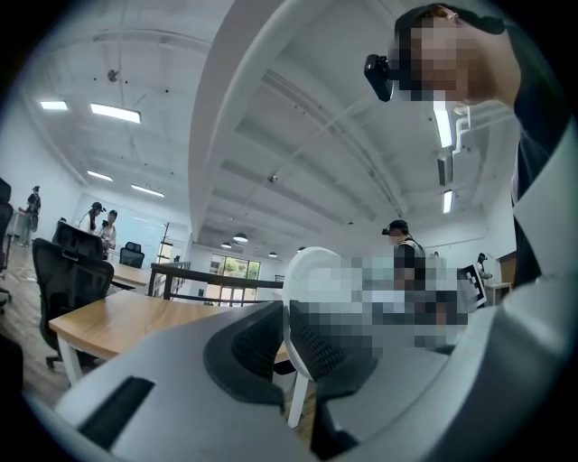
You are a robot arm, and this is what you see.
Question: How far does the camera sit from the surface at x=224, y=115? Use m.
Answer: 1.033

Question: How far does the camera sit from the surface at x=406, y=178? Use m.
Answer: 2.682

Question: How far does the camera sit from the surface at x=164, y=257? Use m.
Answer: 5.472

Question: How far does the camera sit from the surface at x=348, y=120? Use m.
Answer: 1.759

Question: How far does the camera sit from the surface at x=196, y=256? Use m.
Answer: 6.785

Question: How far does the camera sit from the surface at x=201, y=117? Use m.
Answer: 0.808

